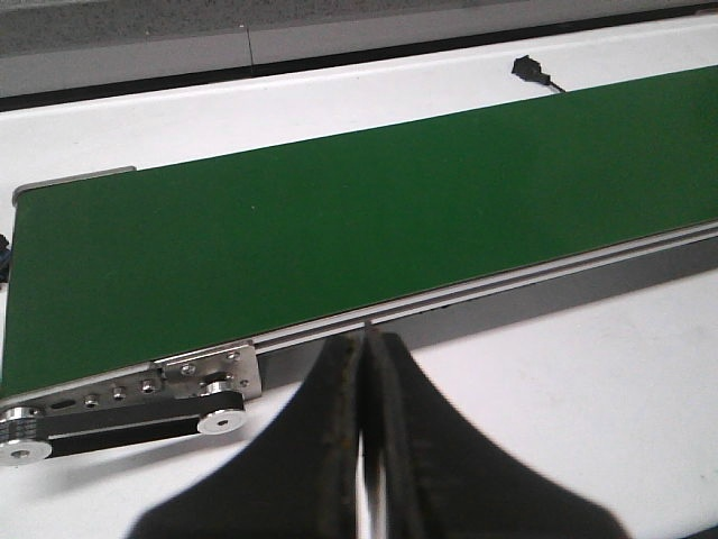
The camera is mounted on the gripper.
Prompt: Can you tell how far pixel (156, 220) is from the camera, in cm?
Response: 35.4 cm

Prompt: Can you tell how far pixel (439, 217) is from the camera, in cm?
Response: 36.2 cm

Prompt: Can you tell how far pixel (9, 177) is from the camera, in cm?
Response: 46.5 cm

